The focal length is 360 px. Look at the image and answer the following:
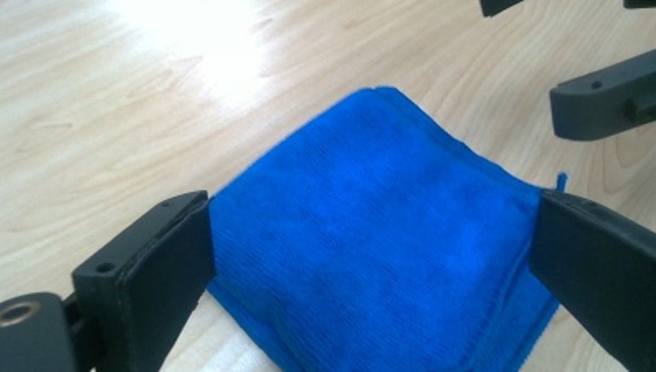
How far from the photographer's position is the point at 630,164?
0.747 feet

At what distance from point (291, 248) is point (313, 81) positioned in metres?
0.146

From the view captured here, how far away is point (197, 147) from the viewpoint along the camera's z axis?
220 mm

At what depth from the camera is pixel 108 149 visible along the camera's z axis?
0.217 meters

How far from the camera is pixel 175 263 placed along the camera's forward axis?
0.075 meters

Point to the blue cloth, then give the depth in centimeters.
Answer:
[370, 235], 17.4 centimeters

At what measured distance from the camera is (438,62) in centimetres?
27.9

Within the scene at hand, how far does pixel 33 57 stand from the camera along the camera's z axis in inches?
10.35

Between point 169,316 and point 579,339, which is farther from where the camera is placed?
point 579,339

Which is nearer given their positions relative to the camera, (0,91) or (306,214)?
(306,214)

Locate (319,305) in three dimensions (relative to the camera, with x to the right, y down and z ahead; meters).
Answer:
(-0.003, 0.049, 0.146)

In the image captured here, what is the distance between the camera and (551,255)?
0.285 feet

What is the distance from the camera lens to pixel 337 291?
152 millimetres

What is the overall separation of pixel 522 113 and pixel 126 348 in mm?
268

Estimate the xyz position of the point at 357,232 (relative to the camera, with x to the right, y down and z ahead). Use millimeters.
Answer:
(14, 22, 173)

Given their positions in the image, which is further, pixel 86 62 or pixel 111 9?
pixel 111 9

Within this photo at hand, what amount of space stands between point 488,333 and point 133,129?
0.228 m

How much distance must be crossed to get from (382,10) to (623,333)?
1.024 feet
